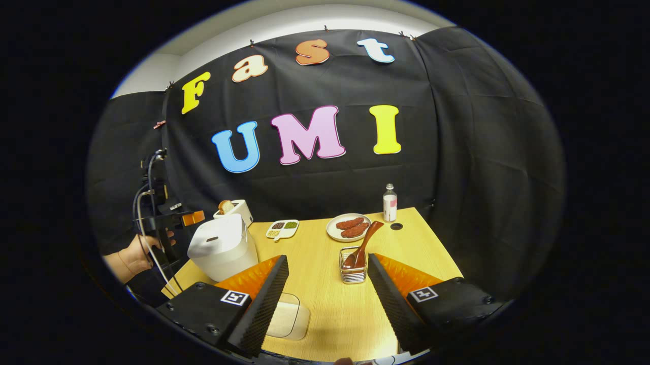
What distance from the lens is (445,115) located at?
0.66m

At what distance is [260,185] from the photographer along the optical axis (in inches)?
35.20

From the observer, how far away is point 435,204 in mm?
867

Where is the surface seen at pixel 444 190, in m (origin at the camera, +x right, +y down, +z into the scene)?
(0.712, 0.025, 0.786)

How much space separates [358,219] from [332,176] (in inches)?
11.66

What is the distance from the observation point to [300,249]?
1.991 feet

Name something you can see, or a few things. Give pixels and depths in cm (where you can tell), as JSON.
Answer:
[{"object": "bottle", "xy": [389, 203], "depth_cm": 63.9}, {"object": "table", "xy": [325, 304], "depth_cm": 32.7}, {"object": "plate", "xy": [333, 230], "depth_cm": 69.3}, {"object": "wooden spoon", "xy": [361, 246], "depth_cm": 41.7}, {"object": "wire chopstick holder", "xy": [353, 271]}, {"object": "divided dish", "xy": [282, 228], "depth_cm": 77.5}]

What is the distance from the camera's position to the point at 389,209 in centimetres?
64.9

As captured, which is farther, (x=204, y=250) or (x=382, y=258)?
(x=204, y=250)

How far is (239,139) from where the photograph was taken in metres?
0.81

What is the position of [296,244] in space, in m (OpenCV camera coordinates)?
(-0.127, 0.281, 0.645)

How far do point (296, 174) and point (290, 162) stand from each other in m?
0.08

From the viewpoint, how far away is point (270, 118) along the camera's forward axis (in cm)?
76.8

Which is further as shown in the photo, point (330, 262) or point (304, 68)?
point (304, 68)

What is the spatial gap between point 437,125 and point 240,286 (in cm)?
112.8

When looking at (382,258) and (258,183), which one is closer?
(382,258)

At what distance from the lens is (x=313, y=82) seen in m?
0.70

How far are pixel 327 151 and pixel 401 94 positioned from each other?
1.924ft
